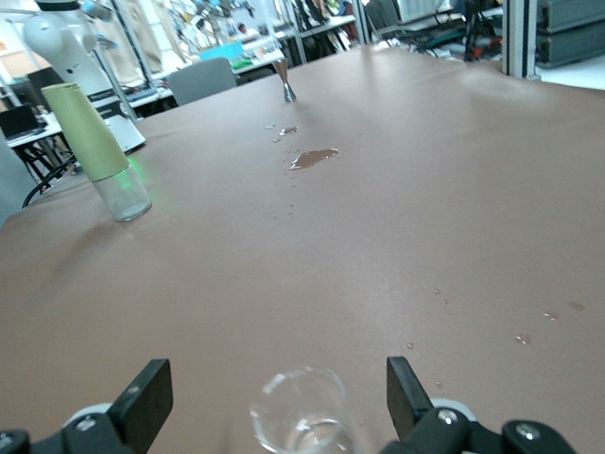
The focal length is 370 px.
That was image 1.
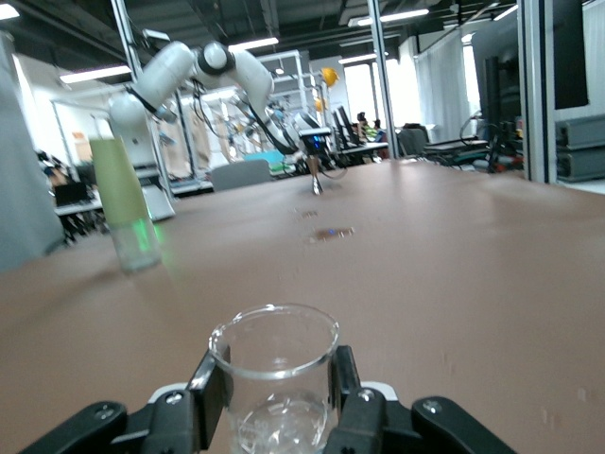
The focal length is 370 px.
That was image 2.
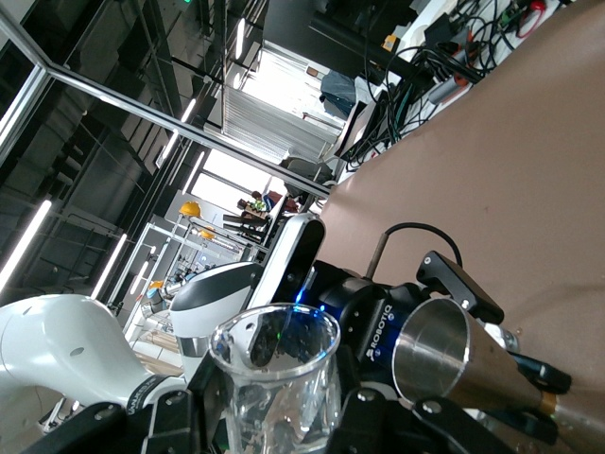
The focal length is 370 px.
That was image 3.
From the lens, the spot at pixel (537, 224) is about 36.5 cm away.
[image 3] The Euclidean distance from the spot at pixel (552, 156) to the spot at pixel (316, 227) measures 28.0 cm.
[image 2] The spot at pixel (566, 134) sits 73.5 cm from the camera.
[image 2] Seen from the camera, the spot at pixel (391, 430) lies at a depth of 10.4 cm.
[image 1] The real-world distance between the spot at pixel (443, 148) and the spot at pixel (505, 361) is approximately 36.4 cm.
